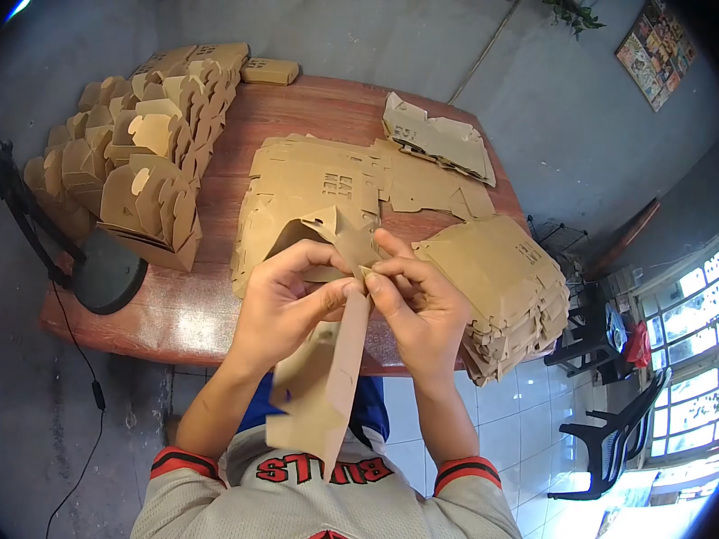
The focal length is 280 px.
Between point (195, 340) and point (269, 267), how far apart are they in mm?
235

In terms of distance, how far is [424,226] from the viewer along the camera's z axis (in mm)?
510

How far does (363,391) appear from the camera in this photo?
0.535 m

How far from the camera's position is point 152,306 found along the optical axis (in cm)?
32.9

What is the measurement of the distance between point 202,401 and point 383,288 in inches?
8.61

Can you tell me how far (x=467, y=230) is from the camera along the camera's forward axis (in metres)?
0.465

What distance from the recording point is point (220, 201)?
433 mm

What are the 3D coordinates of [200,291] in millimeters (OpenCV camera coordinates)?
(-237, 31, 363)

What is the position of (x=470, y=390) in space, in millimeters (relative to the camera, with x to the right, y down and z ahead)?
(535, 564, 1143)

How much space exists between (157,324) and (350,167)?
1.404 feet

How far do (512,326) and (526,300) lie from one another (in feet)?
0.169

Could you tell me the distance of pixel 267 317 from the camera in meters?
0.194

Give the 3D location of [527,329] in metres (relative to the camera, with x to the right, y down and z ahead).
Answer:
(0.293, 0.100, 0.407)

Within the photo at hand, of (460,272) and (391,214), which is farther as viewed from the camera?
(391,214)

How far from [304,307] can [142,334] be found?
0.304 metres

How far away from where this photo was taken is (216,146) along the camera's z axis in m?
0.486

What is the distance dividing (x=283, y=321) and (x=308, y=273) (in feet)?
0.180

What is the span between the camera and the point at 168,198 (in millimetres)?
249

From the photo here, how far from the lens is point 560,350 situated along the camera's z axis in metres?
1.274
